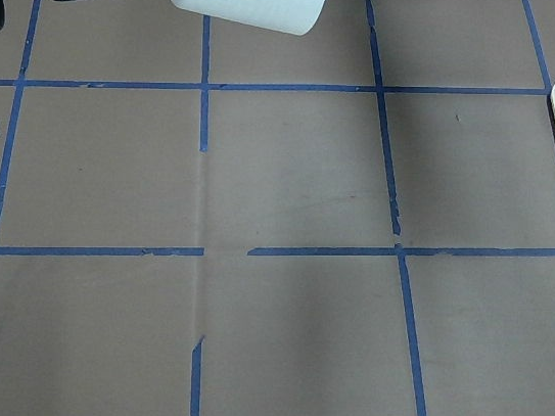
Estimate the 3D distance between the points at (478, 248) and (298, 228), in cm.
22.0
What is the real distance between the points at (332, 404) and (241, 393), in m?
0.099
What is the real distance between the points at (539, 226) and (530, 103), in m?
0.186
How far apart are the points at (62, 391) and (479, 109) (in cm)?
63.6
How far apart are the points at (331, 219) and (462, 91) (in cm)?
27.6
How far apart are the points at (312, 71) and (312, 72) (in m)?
0.001
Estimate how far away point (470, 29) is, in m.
1.044
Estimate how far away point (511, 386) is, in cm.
79.3
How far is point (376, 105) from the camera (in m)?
0.966
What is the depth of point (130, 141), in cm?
92.3
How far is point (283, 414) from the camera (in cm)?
76.7
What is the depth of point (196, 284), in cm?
83.2
